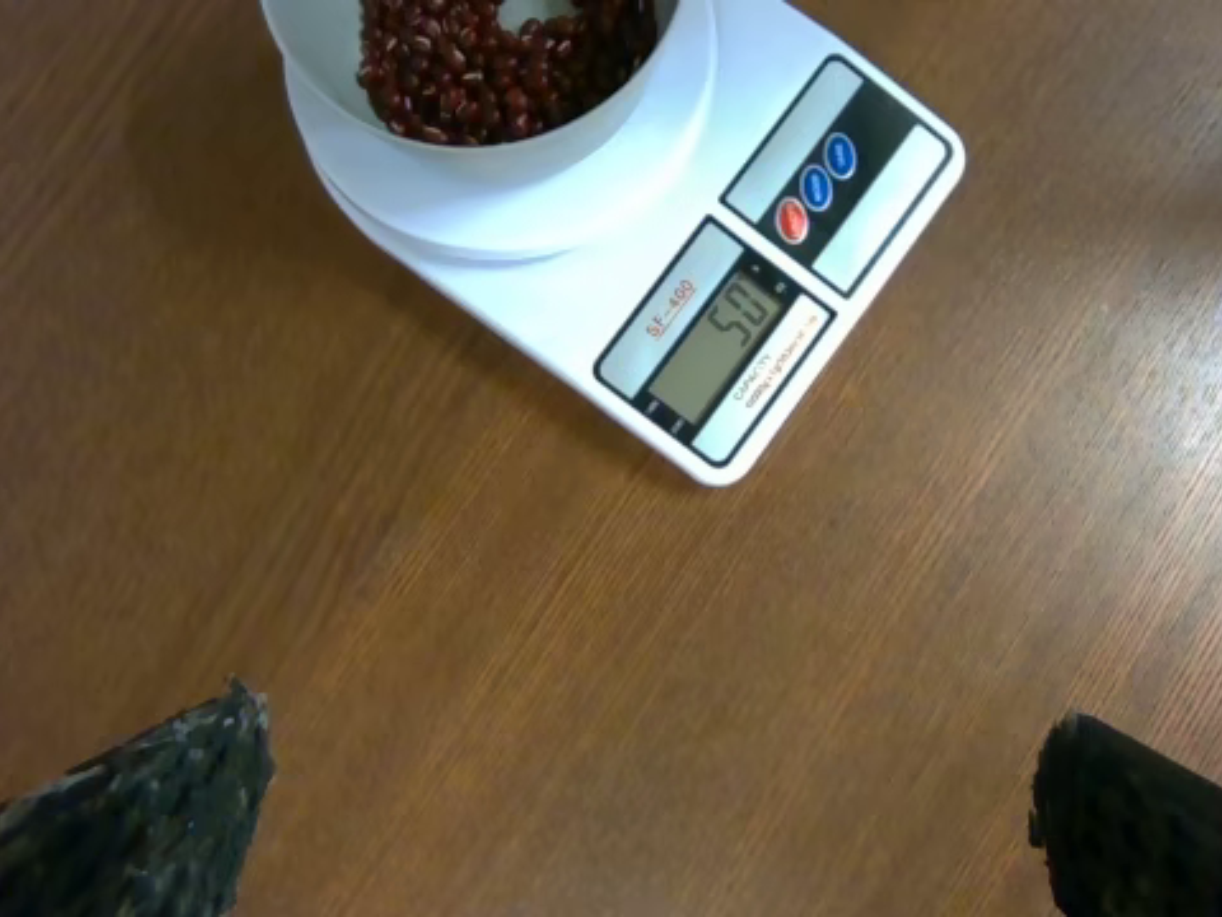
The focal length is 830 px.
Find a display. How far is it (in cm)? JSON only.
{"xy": [734, 327], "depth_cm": 28.1}
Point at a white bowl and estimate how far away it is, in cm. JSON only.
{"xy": [507, 161], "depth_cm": 23.7}
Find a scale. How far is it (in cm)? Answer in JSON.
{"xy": [678, 266], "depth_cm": 28.0}
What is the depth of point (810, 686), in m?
0.286
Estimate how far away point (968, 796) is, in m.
0.282
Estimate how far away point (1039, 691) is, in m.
0.286
